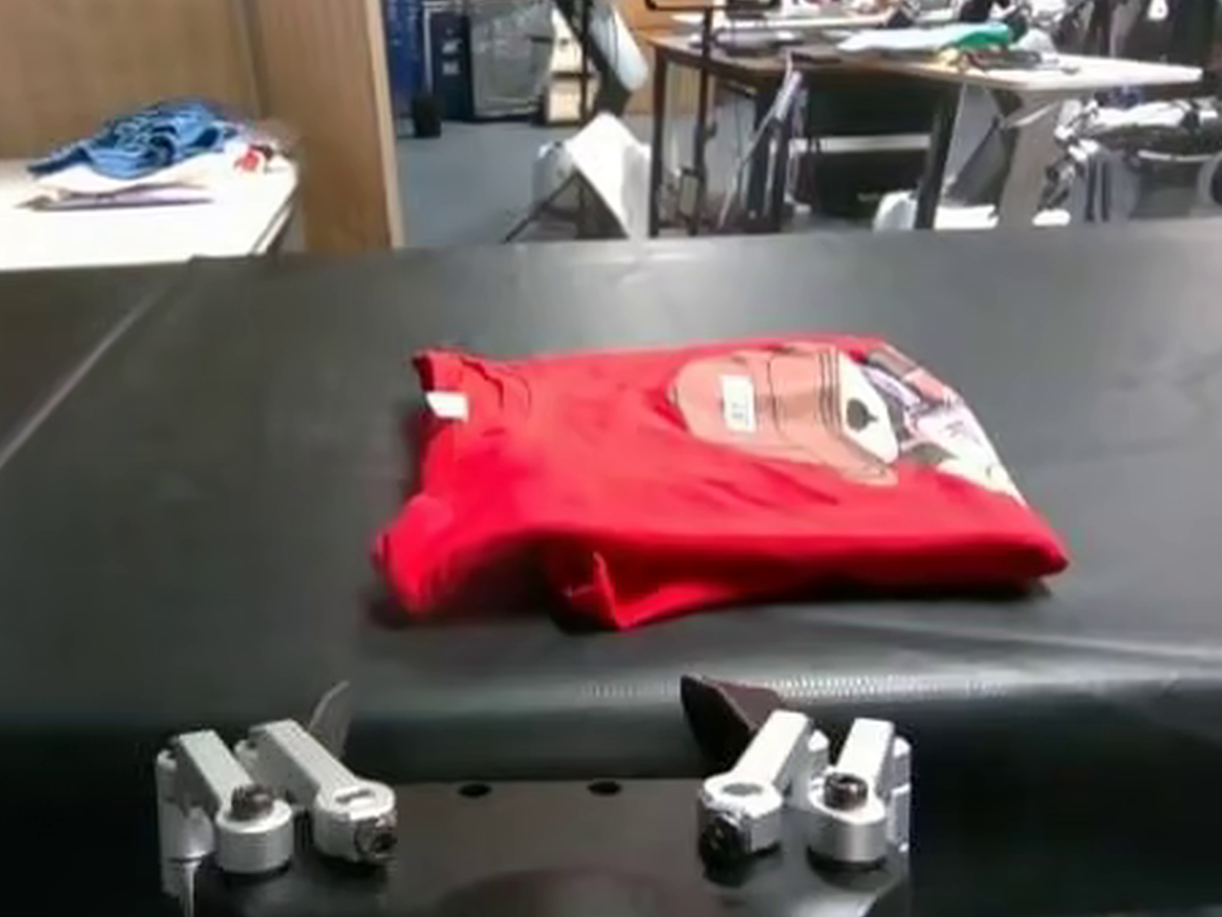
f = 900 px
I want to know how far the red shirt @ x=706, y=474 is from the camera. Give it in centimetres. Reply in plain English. The camera is separated from the red shirt @ x=706, y=474 by 38 centimetres.
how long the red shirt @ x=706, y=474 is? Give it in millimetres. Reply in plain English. Taking its longest dimension, the red shirt @ x=706, y=474 measures about 257 millimetres.
